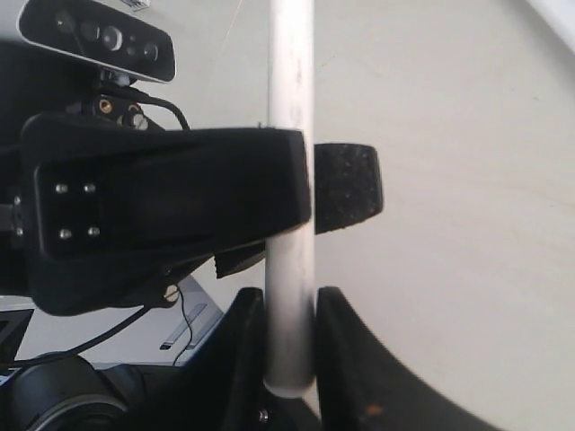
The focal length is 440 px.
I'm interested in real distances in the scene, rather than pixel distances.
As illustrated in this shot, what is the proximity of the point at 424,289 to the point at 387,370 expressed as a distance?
8.46 inches

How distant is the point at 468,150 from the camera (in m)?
0.283

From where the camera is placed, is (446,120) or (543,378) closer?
(543,378)

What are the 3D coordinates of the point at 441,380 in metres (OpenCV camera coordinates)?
(0.088, 0.103, 0.255)

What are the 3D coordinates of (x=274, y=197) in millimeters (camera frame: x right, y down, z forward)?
(-3, 0, 100)

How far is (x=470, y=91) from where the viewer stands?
294 mm

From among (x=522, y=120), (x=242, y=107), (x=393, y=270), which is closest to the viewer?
(x=522, y=120)

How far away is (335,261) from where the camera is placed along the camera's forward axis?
34.5 cm

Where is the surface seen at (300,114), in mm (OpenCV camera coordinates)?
(4, -21, 112)

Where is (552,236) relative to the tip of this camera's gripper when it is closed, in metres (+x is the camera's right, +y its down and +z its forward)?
(0.136, -0.014, 0.111)

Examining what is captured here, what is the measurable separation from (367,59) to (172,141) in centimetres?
31.8

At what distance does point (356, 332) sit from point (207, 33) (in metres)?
0.699

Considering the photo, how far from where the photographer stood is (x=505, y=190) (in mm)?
257

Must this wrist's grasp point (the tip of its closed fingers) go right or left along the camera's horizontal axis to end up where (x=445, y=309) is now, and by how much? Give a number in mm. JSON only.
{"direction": "right", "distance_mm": 93}

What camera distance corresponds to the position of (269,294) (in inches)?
4.23

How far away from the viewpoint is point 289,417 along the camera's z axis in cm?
30.0

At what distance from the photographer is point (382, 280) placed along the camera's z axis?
1.004 ft

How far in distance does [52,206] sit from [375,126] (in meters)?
0.287

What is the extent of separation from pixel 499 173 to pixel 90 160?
0.765 ft

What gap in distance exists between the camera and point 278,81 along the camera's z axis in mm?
114

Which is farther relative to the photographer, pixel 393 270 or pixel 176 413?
pixel 393 270

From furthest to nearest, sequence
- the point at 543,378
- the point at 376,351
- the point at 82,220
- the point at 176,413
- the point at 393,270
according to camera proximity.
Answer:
the point at 393,270
the point at 543,378
the point at 82,220
the point at 376,351
the point at 176,413

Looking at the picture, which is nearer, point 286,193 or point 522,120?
point 286,193

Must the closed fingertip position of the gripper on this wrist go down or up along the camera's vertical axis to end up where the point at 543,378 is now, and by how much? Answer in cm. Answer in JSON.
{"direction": "down", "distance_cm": 5.3}

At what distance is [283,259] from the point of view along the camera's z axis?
107mm

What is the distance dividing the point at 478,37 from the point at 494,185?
0.356 feet

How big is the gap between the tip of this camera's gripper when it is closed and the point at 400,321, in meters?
0.186
